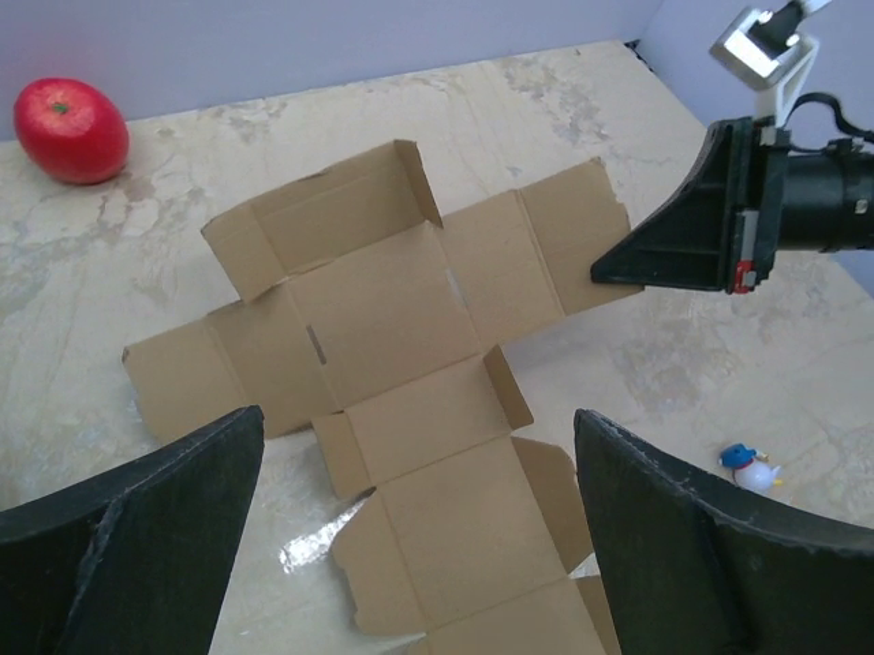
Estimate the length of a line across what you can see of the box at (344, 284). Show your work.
True size: about 34.3 cm
Opposite edges: (129, 372), (606, 179)
Size in the image = sqrt((606 - 129)^2 + (372 - 179)^2) = 515 px
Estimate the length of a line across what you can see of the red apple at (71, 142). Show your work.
True size: about 7.7 cm
Opposite edges: (71, 79), (71, 182)
Size in the image = 182 - 79 = 103 px
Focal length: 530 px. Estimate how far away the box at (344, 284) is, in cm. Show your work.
Distance = focal length * true size / size in the image = 530 * 34.3 / 515 = 35.3 cm
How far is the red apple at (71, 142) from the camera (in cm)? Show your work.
Distance = focal length * true size / size in the image = 530 * 7.7 / 103 = 39.6 cm
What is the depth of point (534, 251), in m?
0.363
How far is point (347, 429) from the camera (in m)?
0.379
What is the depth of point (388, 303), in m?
0.366
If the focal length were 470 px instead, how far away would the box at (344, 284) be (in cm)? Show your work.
Distance = focal length * true size / size in the image = 470 * 34.3 / 515 = 31.3 cm
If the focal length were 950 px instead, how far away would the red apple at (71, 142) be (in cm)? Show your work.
Distance = focal length * true size / size in the image = 950 * 7.7 / 103 = 71.0 cm
